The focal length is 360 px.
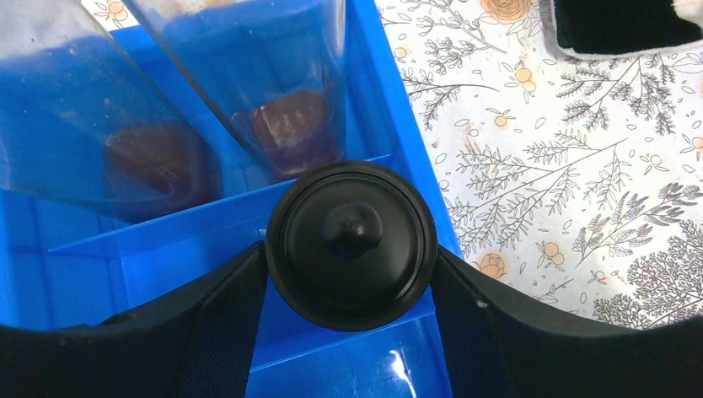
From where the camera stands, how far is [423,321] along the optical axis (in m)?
0.228

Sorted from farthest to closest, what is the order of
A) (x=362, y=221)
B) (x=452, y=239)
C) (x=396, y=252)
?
(x=452, y=239)
(x=396, y=252)
(x=362, y=221)

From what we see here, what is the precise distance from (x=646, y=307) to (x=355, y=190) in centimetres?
23.8

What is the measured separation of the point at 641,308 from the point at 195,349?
0.925 ft

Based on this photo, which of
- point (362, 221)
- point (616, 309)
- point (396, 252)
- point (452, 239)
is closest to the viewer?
point (362, 221)

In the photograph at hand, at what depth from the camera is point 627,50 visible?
264mm

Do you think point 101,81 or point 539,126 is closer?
point 101,81

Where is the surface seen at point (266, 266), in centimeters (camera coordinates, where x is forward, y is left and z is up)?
(14.5, 3.4, -2.7)

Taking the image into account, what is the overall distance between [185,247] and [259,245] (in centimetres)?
12.0

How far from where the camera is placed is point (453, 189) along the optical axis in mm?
252

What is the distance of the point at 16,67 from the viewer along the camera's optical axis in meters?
0.090

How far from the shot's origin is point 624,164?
0.258 metres

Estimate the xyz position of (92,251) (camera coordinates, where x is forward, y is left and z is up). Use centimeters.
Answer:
(19.5, 14.0, -2.9)

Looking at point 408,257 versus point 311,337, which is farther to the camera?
point 311,337

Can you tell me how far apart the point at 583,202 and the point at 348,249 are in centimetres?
21.9

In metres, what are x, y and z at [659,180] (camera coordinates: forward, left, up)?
(0.256, -0.222, 0.013)

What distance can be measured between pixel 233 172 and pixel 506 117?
0.198 m

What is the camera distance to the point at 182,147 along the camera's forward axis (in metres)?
0.185

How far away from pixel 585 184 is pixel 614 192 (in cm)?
2.2

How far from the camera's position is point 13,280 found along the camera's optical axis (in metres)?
0.153

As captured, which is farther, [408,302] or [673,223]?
[673,223]

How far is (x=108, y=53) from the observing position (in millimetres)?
124

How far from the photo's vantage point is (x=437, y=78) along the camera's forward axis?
0.881ft
